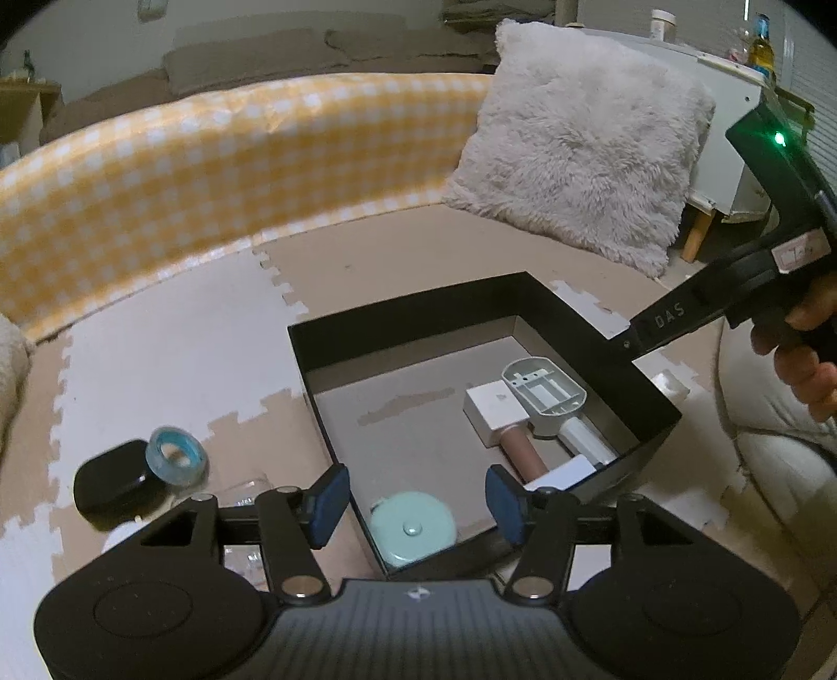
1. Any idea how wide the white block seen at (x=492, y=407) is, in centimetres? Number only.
3.6
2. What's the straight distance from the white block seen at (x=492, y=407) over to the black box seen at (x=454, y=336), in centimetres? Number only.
8.2
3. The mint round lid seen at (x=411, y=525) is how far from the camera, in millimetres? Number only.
209
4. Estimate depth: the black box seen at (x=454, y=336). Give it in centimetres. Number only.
32.1
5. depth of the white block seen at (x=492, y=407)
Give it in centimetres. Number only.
26.3
